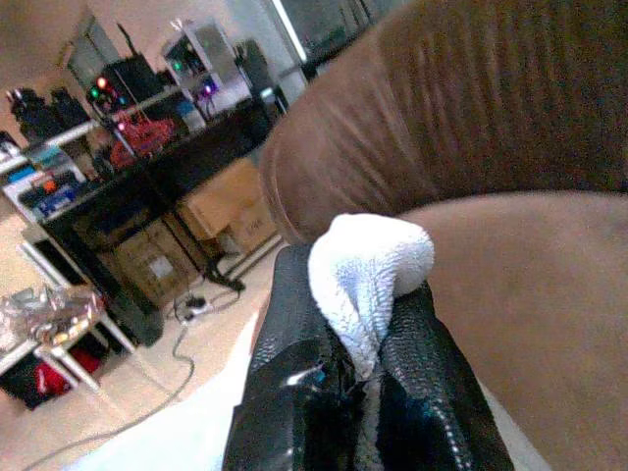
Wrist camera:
By my estimate, point (534, 340) is 355 mm from the camera.
From the camera's viewpoint, the farther of point (610, 440) and point (340, 181) is point (340, 181).
The 3D distance between point (340, 181) and point (407, 128) comes to 153 mm.
The distance between the lens and point (522, 40) is 527 mm.
Point (494, 80) lies at a distance from point (522, 40) of about 60 mm.
Point (494, 80) sits 572 mm from the camera.
